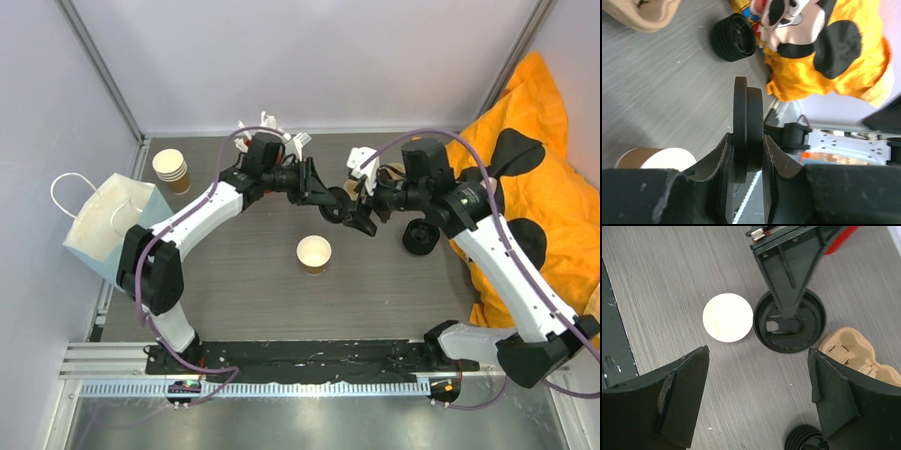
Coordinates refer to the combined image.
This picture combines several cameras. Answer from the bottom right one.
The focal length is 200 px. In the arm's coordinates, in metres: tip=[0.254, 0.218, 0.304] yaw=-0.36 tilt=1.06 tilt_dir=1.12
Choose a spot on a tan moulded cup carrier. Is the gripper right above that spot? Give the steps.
Tan moulded cup carrier: at (863, 357)
Going straight down, the gripper lands at: (738, 359)
Gap right in the picture ≈ 0.266 m
Gap up in the picture ≈ 0.006 m
Picture right, in the arm's axes = (cos(yaw), sin(yaw)) = (cos(-0.36), sin(-0.36)) = (0.936, -0.352)
Picture up, in the arm's axes = (-sin(yaw), cos(yaw)) = (0.352, 0.936)
Move = gap right * picture right + gap up * picture up = 0.266 * (0.936, -0.352) + 0.006 * (0.352, 0.936) = (0.251, -0.088) m
New position = tip + move = (0.254, 0.218) + (0.251, -0.088) = (0.505, 0.130) m
Distance to move = sqrt(0.251^2 + (-0.088)^2) = 0.266 m
Lined up (within 0.02 m)? 0.266 >= 0.02, so no
